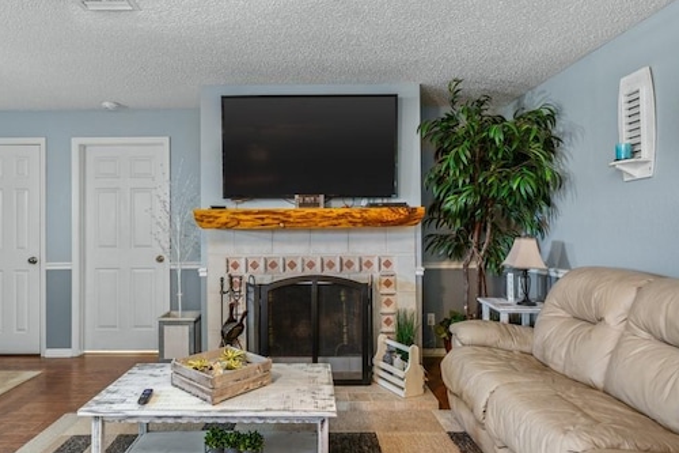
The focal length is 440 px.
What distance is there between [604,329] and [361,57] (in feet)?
7.13

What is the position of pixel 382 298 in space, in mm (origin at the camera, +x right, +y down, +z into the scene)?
(342, 588, 3596)

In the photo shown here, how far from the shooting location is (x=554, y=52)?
3013 mm

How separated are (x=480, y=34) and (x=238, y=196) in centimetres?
205

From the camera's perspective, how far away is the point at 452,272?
4.37 meters

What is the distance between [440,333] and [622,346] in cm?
171

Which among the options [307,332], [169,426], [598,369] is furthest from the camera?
[307,332]

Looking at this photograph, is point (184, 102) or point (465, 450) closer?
point (465, 450)

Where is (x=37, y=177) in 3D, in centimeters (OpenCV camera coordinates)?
(-297, -48, 414)

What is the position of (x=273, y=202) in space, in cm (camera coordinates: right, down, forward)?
(-55, -20, 359)

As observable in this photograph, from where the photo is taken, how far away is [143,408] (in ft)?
5.72

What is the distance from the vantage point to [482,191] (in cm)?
337

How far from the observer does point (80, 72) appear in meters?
3.17

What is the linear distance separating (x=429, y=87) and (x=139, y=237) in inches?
120

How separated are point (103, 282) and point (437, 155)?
3.39m

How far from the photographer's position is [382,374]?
3315mm

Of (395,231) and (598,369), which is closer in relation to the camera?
(598,369)

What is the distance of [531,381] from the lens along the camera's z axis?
2.05 m

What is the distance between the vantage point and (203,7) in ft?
7.45

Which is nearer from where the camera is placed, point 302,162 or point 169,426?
point 169,426

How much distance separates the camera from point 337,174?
3.51m

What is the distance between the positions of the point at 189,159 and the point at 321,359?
2.34 meters

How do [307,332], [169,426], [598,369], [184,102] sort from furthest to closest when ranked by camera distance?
[184,102] > [307,332] > [169,426] > [598,369]
